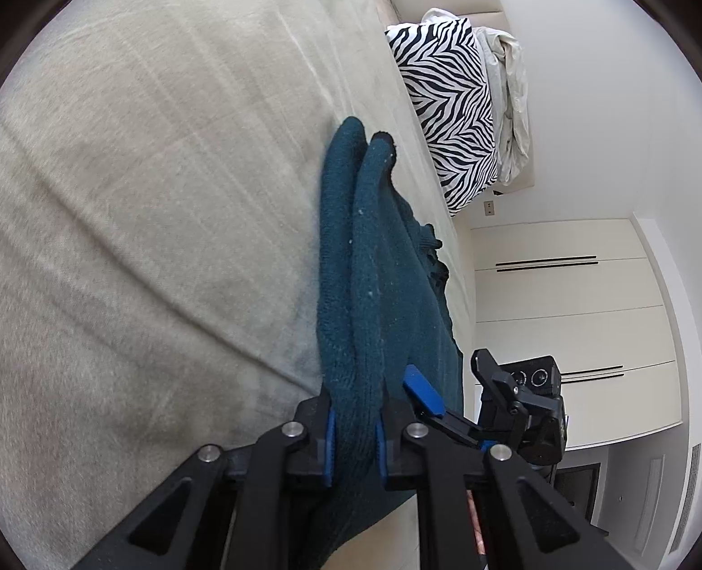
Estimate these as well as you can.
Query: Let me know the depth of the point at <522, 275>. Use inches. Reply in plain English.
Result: In this image, the depth of the point at <522, 275> is roughly 80.5 in.
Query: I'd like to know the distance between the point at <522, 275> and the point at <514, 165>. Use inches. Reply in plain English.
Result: The direct distance between the point at <522, 275> and the point at <514, 165> works out to 58.4 in.
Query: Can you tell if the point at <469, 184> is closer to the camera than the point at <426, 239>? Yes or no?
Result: No.
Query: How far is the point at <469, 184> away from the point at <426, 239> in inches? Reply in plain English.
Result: Measured in 3D, the distance from the point at <469, 184> to the point at <426, 239> is 23.1 in.
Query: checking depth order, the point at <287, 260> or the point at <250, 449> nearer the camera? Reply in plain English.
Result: Of the point at <287, 260> and the point at <250, 449>, the camera is closer to the point at <250, 449>.
